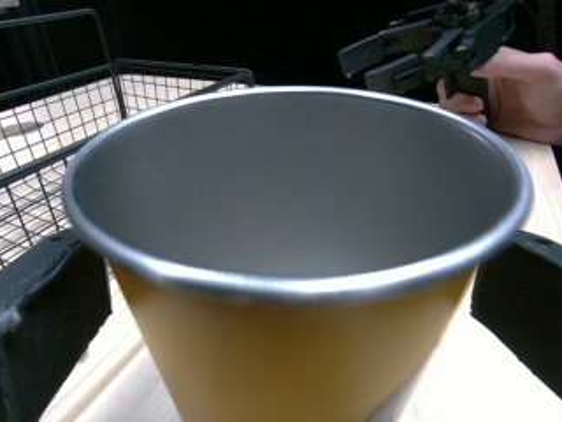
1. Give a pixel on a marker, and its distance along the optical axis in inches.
I can't tell, because I don't see any marker.
